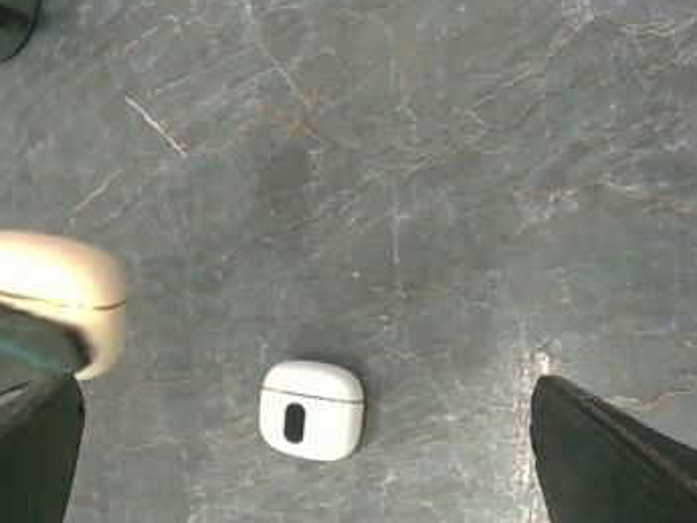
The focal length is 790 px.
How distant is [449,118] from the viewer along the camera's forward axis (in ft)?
1.211

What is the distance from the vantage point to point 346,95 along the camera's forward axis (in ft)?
1.317

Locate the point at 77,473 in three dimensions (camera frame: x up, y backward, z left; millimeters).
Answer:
(-130, -473, 166)

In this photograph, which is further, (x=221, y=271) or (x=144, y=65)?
(x=144, y=65)

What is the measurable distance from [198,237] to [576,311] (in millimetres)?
215

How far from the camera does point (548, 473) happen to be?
0.453ft

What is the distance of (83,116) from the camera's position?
1.676ft

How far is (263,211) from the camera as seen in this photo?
0.421 m

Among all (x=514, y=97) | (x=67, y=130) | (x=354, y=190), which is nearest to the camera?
(x=514, y=97)

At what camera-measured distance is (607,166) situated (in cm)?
32.9

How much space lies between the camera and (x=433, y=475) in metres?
0.351

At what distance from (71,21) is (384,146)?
0.271 meters

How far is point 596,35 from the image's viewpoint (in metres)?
0.338

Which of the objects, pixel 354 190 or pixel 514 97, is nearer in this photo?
pixel 514 97

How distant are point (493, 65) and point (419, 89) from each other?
38 mm

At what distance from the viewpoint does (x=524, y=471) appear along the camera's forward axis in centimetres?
33.0

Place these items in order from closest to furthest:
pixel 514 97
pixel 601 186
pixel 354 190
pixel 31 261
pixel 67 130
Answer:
pixel 31 261 → pixel 601 186 → pixel 514 97 → pixel 354 190 → pixel 67 130

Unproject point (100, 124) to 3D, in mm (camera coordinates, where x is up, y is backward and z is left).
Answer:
(88, -501, 159)

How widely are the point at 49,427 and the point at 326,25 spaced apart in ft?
1.066

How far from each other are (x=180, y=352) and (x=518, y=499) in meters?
0.205

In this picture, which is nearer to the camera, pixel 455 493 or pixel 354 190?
pixel 455 493

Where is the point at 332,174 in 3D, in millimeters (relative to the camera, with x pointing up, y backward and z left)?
(44, -400, 8)

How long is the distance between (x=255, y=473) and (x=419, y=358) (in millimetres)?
111
